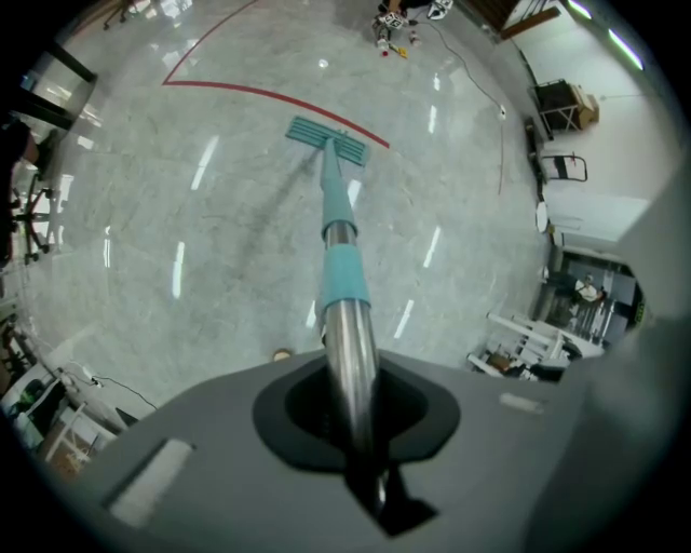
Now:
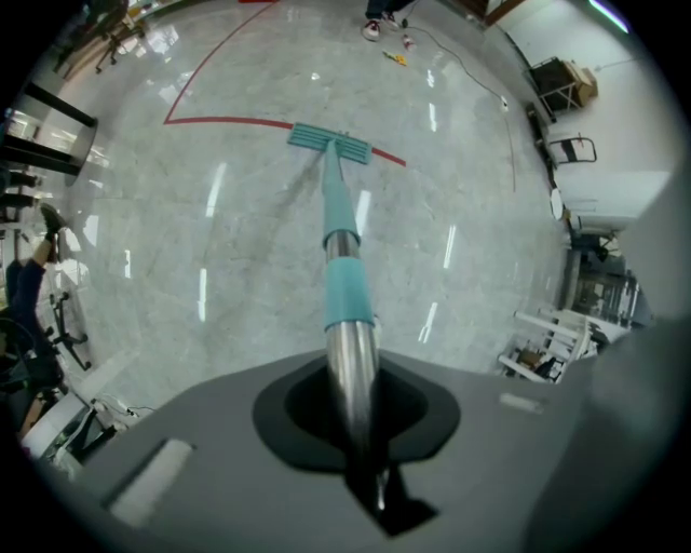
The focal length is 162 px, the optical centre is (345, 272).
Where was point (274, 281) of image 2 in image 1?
[242, 243]
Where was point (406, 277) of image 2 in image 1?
[377, 256]
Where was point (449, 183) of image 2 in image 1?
[432, 172]
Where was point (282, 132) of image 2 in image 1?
[272, 101]
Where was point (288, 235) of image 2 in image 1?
[262, 198]
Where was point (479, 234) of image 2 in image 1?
[458, 228]
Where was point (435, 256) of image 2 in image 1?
[409, 241]
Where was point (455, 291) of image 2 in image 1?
[427, 279]
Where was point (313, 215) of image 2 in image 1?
[289, 181]
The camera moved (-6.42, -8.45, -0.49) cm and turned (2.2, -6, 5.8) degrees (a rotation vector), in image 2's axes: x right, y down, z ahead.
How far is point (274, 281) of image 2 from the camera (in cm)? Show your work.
Same point in image 1: (242, 243)
Lens distortion: too large to triangulate
Estimated depth ≈ 58.7 cm
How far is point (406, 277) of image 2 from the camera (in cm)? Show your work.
Same point in image 1: (377, 256)
Lens distortion: small
Without the rotation = (377, 256) rotated by (-2.2, 6, -5.8) degrees = (393, 258)
Shift in y = 258 - 277 = -19 px
Pixels from centre = 258 - 272 = -14 px
Depth = (focal length · move down - pixels from centre · move ahead) / shift = (162 · (-8.45) - (-14) · (-0.49)) / (-19) = (-1368.9 - 6.86) / (-19) = -1375.76 / (-19) = 72.4 cm
